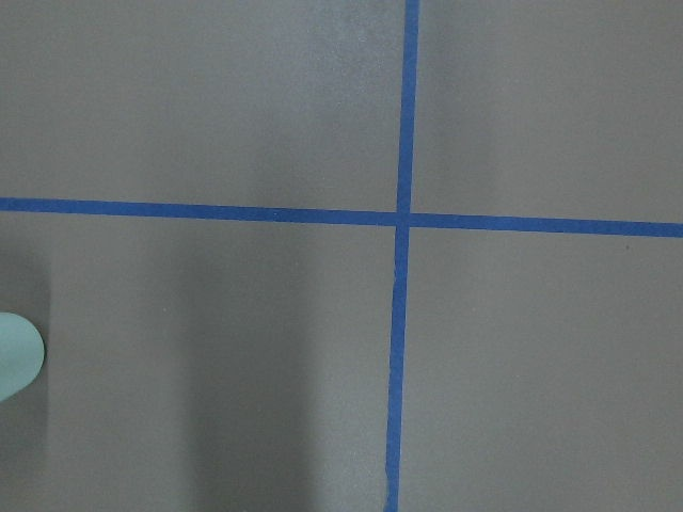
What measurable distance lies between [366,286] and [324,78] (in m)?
0.16

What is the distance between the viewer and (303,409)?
358 millimetres

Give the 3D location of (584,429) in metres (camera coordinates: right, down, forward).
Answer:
(0.175, 0.127, 0.355)

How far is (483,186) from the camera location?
1.179ft

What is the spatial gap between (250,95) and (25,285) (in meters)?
0.22

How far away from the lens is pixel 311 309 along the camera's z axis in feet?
1.18

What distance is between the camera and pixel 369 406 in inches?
14.07

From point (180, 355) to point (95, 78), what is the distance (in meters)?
0.22

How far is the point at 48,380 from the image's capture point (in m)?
0.36

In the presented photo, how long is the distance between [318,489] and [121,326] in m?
0.19

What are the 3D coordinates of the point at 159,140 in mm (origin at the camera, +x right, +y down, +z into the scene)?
(-135, -84, 364)

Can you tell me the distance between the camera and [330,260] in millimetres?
360

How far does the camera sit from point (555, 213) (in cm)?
35.8

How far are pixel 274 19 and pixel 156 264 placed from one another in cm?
20.1

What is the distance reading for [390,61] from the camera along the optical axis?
0.36 m

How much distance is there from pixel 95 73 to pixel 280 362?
25.5 cm

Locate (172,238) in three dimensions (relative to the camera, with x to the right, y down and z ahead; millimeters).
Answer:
(-125, -12, 362)

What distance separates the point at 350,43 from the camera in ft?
1.19
